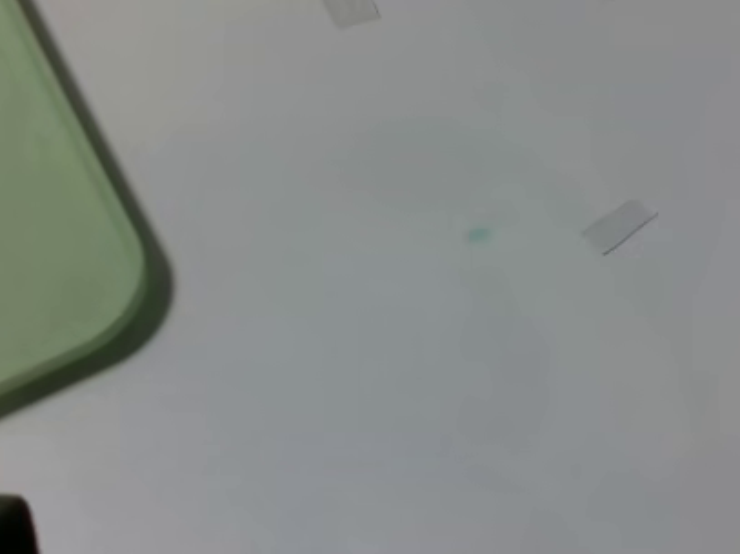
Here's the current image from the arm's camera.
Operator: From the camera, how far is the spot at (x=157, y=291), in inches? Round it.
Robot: About 15 inches.
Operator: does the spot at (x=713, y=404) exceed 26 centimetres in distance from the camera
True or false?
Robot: True.
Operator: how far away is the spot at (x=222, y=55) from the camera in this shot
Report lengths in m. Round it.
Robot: About 0.43 metres.
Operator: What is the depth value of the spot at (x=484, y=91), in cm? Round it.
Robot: About 41 centimetres.
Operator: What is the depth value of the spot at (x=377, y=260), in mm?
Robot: About 375 millimetres.
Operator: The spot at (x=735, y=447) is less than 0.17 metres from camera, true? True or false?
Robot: False.
